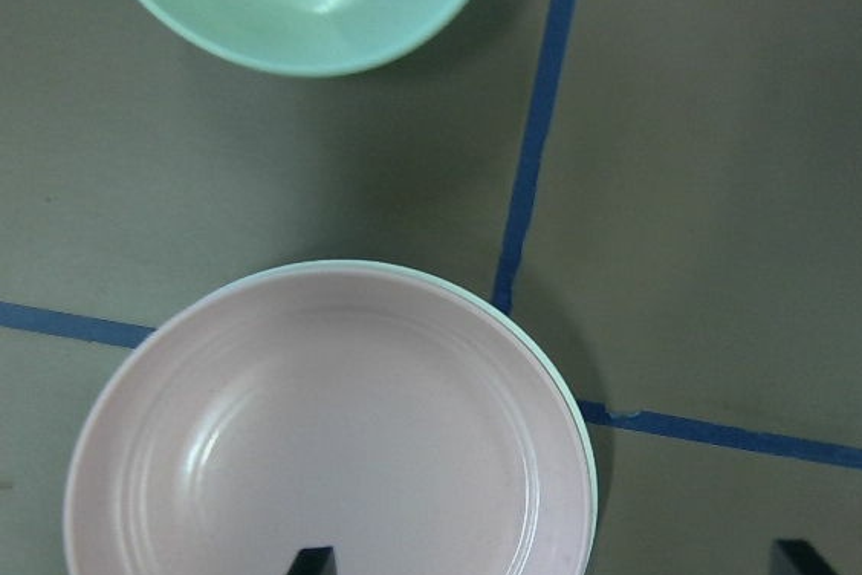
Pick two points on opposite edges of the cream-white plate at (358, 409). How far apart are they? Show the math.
True size ~ 20.1 cm
Opposite edges: (72, 465), (593, 465)
Size in the image = 593 - 72 = 521 px
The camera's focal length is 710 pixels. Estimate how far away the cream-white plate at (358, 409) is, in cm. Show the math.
Distance from the camera = focal length * true size / size in the image = 710 * 20.1 / 521 = 27.4 cm
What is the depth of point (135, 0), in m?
0.272
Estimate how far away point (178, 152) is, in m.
0.283
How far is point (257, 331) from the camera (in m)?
0.283
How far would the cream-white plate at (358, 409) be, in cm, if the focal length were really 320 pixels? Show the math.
Distance from the camera = focal length * true size / size in the image = 320 * 20.1 / 521 = 12.3 cm
